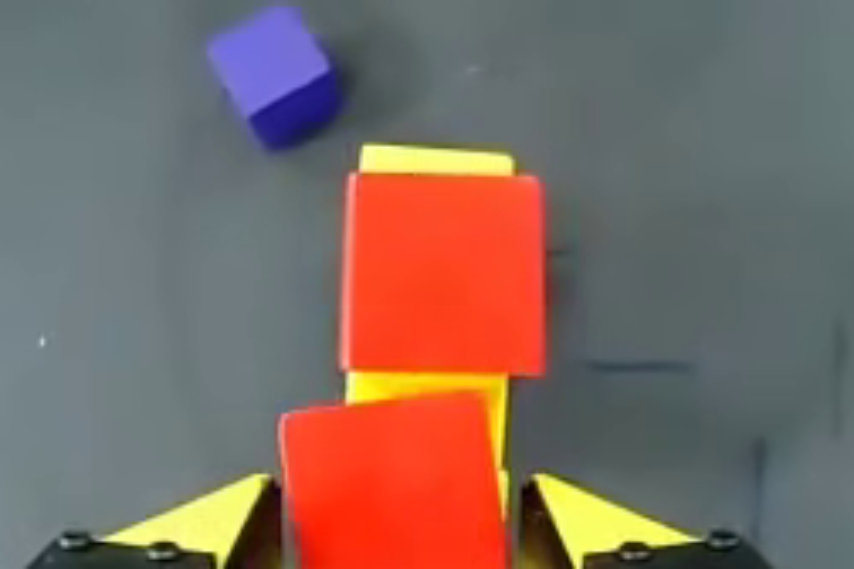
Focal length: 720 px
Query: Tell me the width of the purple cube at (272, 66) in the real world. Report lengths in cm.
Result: The purple cube at (272, 66) is roughly 3.1 cm across.
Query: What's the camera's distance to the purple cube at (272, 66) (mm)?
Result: In this image, the depth of the purple cube at (272, 66) is roughly 210 mm.
